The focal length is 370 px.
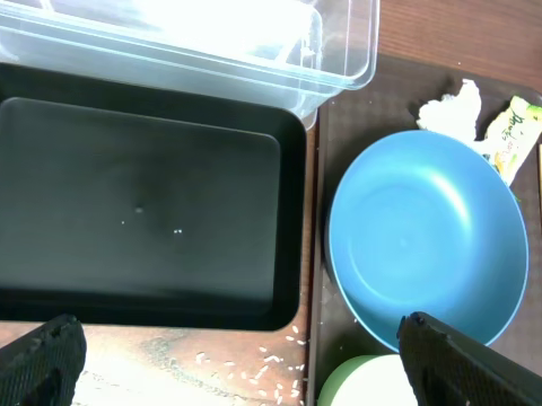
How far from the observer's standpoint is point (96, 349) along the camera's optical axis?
28.1cm

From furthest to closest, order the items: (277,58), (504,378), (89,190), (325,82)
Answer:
(277,58) > (89,190) > (325,82) > (504,378)

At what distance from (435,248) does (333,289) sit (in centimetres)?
11.8

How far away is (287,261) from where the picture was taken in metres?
0.32

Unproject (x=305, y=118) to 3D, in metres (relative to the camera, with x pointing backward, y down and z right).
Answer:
(-0.362, -0.082, 0.033)

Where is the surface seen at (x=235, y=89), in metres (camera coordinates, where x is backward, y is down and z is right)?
(-0.293, -0.091, -0.029)

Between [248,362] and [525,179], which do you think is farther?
[525,179]

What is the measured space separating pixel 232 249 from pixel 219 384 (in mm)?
113

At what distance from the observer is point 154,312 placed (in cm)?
29.6

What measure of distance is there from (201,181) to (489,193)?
0.915 ft

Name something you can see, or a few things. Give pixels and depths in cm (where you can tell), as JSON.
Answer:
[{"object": "clear tub", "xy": [159, 46]}, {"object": "black tray", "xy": [125, 203], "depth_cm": 30.2}]

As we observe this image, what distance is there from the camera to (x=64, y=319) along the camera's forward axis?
0.08 meters

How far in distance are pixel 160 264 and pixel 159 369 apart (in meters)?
0.09

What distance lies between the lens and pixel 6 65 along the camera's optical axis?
257mm

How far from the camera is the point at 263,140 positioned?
0.35 meters

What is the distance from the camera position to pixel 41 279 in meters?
0.27

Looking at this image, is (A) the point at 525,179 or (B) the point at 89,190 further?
(A) the point at 525,179

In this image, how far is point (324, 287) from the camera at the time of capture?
0.34m
